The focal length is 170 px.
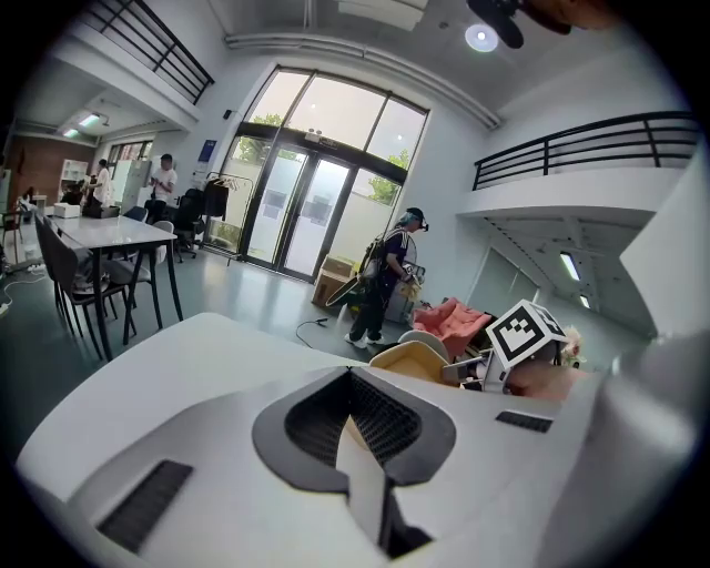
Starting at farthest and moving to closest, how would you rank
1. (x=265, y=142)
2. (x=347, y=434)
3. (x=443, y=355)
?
(x=265, y=142) → (x=443, y=355) → (x=347, y=434)

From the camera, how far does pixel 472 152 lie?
257.6cm

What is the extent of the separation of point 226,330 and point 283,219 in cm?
307.7

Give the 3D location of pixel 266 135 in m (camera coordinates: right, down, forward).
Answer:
(-1.619, -2.829, 2.380)

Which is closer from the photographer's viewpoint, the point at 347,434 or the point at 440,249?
the point at 347,434

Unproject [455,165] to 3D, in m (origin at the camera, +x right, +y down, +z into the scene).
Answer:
(2.103, -2.374, 2.648)

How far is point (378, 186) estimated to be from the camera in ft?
9.730

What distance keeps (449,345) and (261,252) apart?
3.431 meters

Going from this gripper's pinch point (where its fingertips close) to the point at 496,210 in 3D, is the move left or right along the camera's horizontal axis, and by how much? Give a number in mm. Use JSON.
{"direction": "right", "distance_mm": 2237}

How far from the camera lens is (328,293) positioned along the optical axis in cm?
249.3

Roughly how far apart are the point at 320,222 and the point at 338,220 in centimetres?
36.0

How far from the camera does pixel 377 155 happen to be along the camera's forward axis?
108.86 inches

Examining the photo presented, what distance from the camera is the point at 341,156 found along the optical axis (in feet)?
8.819

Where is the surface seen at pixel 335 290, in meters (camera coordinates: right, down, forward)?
(-0.236, 0.107, 2.486)

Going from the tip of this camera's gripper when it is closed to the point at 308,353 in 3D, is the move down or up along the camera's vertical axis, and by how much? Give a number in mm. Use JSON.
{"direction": "down", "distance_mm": 120}

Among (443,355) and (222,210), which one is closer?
(443,355)

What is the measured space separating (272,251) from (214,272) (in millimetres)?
1177

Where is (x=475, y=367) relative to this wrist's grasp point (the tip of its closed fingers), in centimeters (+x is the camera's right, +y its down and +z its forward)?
(17.6, 7.2, 8.9)

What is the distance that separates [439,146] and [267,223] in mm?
3714

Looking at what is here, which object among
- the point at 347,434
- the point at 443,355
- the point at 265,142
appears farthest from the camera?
the point at 265,142

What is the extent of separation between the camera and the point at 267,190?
275.1cm

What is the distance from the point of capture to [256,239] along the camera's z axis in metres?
2.975

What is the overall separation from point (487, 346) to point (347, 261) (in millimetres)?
3835

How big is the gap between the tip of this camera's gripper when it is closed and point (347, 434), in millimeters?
208

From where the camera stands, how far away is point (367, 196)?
2.999 m

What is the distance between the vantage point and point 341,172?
2831 mm

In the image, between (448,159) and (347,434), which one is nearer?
(347,434)
